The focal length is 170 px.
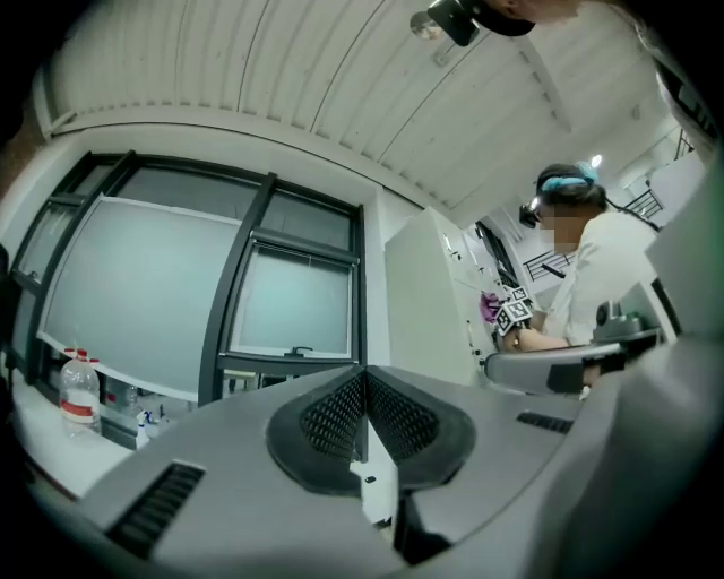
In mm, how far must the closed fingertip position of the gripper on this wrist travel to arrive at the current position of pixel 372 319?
1022

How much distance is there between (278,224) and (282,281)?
0.563 m

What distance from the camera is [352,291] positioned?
129.4cm

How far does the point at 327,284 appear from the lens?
1282mm

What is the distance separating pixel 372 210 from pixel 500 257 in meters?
5.564

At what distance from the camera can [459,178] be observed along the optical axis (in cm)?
169.3

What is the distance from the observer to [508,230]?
529.0cm

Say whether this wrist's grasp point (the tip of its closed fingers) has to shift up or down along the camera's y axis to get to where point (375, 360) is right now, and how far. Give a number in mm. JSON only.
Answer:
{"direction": "down", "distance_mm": 399}

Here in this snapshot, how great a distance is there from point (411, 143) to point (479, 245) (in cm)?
121.9

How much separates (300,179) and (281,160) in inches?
9.74

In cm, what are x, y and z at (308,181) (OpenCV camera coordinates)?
(-51.1, -98.3, 141.3)

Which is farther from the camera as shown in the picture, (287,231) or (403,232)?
(287,231)

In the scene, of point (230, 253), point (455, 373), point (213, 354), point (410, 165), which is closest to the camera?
point (455, 373)

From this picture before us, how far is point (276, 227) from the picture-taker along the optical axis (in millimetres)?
1306

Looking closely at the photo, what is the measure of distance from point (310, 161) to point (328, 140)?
0.332 m

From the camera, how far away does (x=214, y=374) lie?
2.102 ft

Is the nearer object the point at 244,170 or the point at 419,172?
the point at 244,170

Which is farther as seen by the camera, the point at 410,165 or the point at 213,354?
the point at 410,165

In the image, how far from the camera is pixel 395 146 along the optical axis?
4.603 ft

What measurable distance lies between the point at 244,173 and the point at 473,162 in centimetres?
235.8

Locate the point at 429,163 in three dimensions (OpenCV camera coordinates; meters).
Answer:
(0.726, -1.347, 1.561)

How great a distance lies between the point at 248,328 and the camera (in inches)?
35.47

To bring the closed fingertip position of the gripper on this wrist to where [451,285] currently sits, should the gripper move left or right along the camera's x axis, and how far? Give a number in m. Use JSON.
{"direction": "right", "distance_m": 0.347}

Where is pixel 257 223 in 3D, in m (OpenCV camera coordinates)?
(-0.790, -0.473, 1.119)

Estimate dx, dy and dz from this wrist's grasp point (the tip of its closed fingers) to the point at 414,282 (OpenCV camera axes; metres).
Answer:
(0.249, -0.074, 0.717)

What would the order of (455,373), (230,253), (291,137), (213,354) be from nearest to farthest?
(455,373)
(213,354)
(230,253)
(291,137)

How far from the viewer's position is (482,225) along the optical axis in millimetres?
5069
